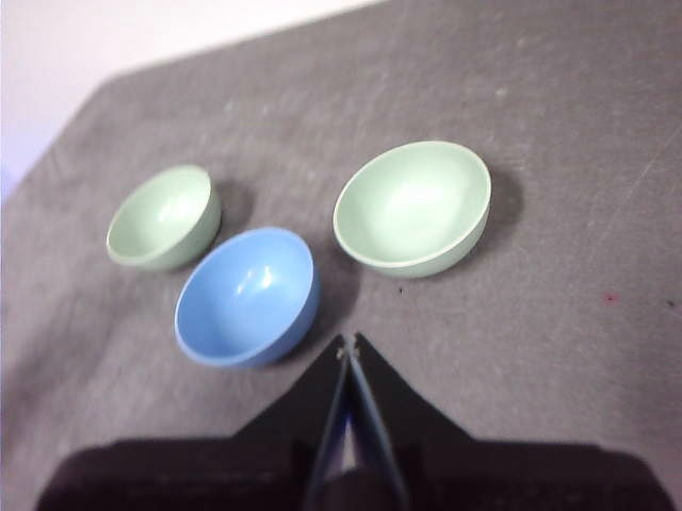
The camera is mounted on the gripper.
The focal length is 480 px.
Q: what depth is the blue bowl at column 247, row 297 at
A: Around 472 mm.
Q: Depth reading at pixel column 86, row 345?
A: Around 538 mm.
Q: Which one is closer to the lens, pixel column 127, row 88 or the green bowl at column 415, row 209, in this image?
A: The green bowl at column 415, row 209.
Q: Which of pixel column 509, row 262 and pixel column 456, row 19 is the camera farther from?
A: Pixel column 456, row 19.
